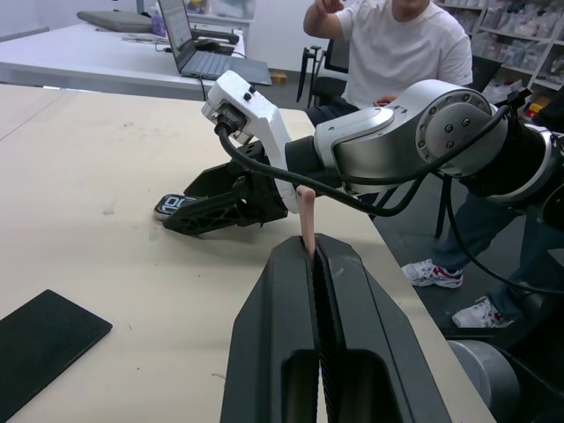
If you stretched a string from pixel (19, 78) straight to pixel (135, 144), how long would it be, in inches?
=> My estimate is 26.2 inches.
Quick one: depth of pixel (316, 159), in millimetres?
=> 263 millimetres, roughly.
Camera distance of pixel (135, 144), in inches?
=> 17.4 inches.
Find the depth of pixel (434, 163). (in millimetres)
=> I'd say 245 millimetres.
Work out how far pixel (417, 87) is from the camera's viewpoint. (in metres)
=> I'd say 0.257 metres.
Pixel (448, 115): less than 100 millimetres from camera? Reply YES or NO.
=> NO.
